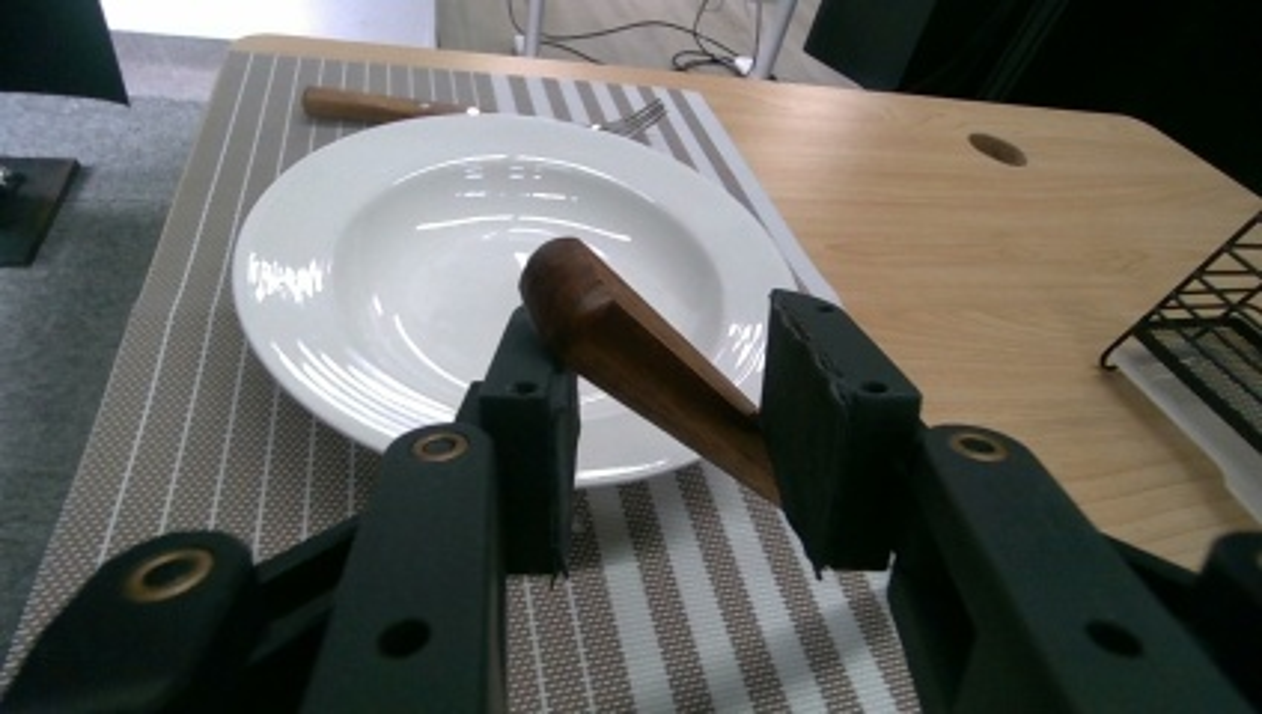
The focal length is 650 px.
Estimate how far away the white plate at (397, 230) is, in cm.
25.4
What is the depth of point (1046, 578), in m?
0.056
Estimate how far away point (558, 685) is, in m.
0.179
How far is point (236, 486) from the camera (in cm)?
19.9
